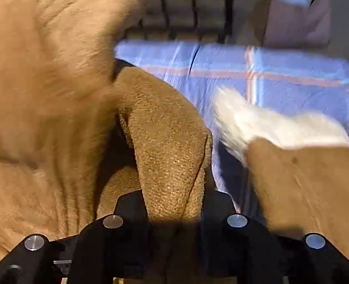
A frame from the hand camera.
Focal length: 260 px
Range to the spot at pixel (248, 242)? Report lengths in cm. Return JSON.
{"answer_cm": 7.2}

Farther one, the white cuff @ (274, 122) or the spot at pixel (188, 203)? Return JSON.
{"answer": "white cuff @ (274, 122)"}

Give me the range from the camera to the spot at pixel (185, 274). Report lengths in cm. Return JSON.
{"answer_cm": 8.7}

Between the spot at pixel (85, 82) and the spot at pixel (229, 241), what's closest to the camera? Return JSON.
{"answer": "spot at pixel (229, 241)"}

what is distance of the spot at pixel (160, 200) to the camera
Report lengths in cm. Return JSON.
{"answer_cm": 9.2}

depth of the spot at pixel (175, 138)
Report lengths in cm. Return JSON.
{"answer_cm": 10.3}

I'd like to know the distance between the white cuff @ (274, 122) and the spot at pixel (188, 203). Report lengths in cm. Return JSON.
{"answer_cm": 16.1}

